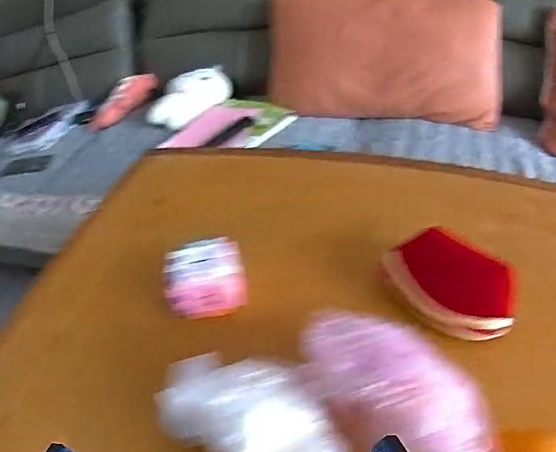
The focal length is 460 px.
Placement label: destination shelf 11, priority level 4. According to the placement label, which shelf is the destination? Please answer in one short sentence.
The destination is shelf 11.
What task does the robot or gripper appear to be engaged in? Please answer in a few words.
Handling small items on a tabletop.
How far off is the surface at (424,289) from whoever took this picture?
roughly 27.8 cm
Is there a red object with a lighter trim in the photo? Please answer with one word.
Yes
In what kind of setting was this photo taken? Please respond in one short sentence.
The photo shows a sitting area with a sofa.
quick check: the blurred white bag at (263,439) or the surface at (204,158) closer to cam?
the blurred white bag at (263,439)
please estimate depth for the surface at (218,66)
roughly 123.2 cm
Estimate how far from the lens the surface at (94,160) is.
roughly 110.0 cm
